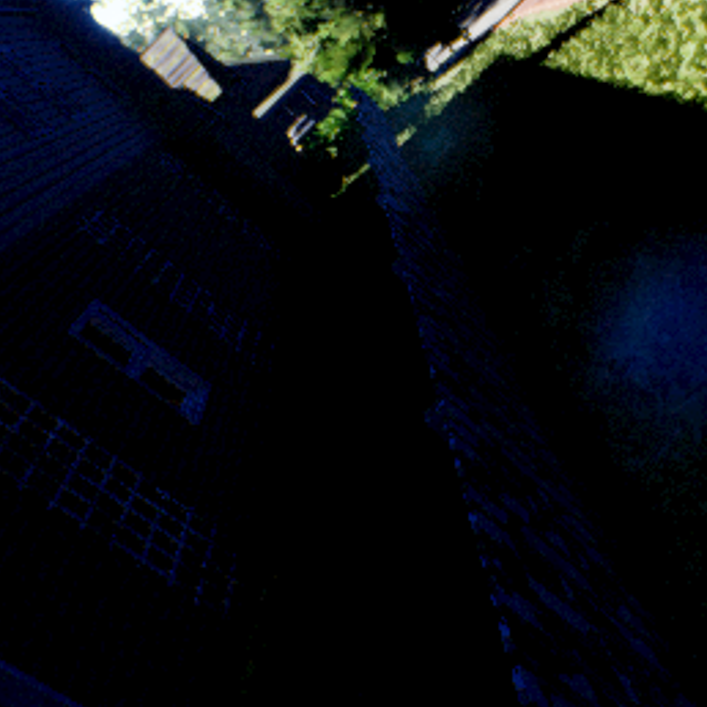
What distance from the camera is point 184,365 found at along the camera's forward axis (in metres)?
10.7

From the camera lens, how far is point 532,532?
3704mm

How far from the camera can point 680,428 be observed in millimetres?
4653

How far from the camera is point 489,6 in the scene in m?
35.1

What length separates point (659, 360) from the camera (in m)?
5.19

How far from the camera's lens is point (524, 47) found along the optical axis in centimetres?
1619

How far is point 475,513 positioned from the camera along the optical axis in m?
3.29

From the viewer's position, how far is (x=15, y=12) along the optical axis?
1652 cm

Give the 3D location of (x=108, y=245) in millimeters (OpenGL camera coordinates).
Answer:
(-2937, 1442, -11787)

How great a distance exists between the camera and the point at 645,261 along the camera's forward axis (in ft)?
19.9
